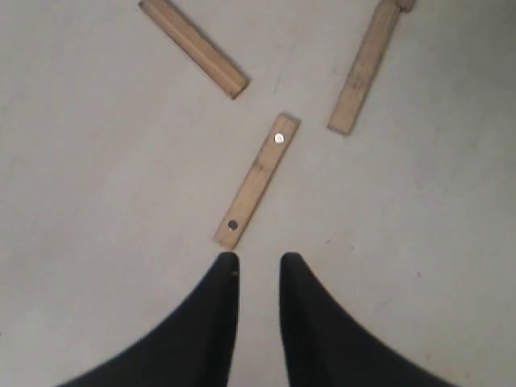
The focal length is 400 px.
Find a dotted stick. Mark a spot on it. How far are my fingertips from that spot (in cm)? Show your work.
Where the fingertips would meet: at (262, 281), depth: about 12.0 cm
Dotted stick: at (256, 181), depth: about 30.8 cm
Forward = object depth - fingertip depth = 30.8 - 12.0 = 18.8 cm
Right of the fingertips: about -0.2 cm
Down from the fingertips: about -2.7 cm
Total distance = sqrt(forward^2 + right^2 + down^2) = sqrt(18.8^2 + (-0.2)^2 + (-2.7)^2) = 19.0 cm
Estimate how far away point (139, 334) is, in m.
0.30
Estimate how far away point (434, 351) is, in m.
0.29
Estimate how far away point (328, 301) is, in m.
0.09
